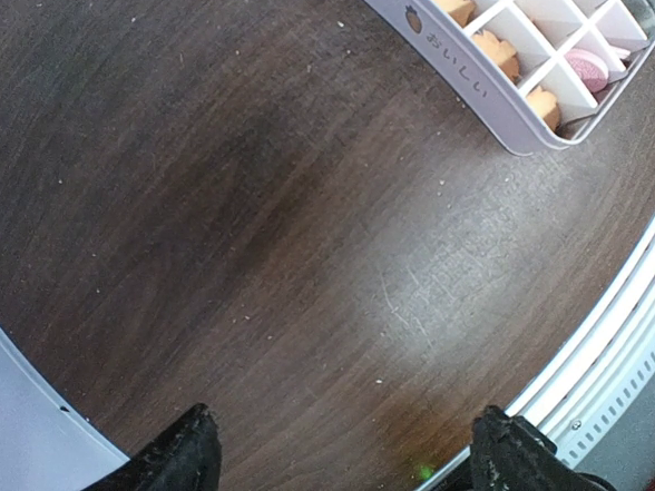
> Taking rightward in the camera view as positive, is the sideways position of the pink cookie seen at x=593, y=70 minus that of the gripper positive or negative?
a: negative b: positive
b
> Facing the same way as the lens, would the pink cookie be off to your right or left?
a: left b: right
b
